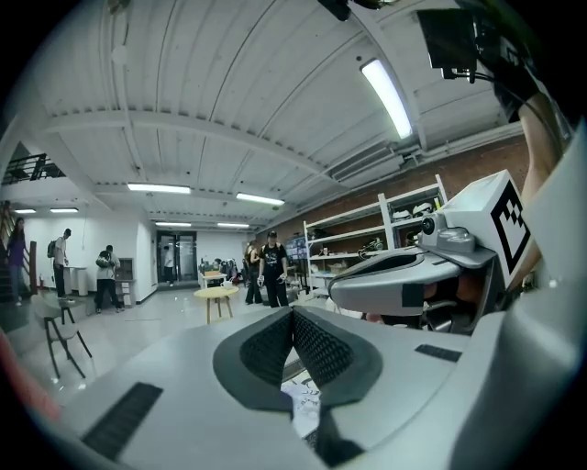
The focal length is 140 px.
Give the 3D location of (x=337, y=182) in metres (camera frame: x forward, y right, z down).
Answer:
(3.049, 1.055, -1.274)

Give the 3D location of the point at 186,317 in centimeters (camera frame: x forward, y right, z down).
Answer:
(217.2, -212.3, 162.9)

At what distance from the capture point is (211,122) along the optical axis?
140.6cm

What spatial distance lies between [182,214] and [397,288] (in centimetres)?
570.1

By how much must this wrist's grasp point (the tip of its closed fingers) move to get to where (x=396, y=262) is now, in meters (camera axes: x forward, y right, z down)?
(0.013, 0.101, -0.027)

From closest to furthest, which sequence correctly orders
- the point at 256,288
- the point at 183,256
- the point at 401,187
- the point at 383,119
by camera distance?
the point at 383,119, the point at 401,187, the point at 256,288, the point at 183,256

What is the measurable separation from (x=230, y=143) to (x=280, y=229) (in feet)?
12.571

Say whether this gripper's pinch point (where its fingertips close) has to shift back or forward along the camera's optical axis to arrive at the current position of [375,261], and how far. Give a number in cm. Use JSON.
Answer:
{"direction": "forward", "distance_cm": 2.1}

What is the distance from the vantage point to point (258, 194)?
377.1cm

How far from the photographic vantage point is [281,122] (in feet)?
5.460

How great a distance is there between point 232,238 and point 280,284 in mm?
3865

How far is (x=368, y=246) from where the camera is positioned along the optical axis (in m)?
2.338

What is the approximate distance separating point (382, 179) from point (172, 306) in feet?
19.587

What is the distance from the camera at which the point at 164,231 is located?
14.398ft

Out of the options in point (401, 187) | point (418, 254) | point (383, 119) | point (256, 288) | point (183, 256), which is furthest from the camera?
point (183, 256)

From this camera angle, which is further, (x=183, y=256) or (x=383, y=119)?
(x=183, y=256)

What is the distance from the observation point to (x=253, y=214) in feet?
16.734

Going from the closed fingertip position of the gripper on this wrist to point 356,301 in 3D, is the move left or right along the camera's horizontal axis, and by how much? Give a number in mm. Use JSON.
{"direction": "right", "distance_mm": 39}

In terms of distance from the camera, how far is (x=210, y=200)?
360.7 centimetres

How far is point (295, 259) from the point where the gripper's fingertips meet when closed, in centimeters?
425.9

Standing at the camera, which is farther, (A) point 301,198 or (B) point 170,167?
(A) point 301,198

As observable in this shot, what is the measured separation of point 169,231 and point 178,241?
0.565 m

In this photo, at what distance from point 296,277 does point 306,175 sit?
296.7cm

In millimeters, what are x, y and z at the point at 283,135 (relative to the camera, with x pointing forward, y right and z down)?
(1917, -128, -1604)

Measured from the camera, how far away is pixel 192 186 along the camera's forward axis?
2797 millimetres

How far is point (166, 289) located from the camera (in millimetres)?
4065

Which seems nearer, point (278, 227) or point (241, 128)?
point (241, 128)
